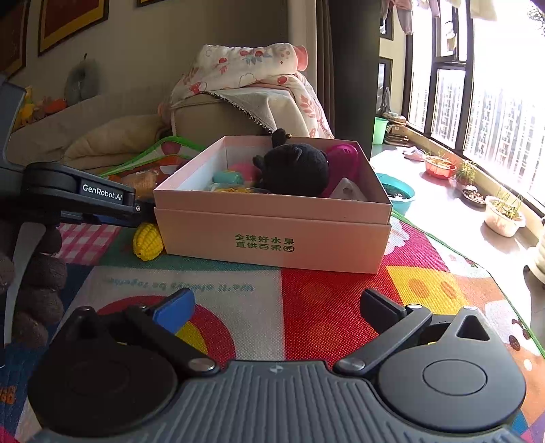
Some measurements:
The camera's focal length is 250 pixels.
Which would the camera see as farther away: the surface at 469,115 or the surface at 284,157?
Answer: surface at 469,115
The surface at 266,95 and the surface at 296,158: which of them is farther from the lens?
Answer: surface at 266,95
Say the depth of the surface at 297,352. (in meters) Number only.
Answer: 0.150
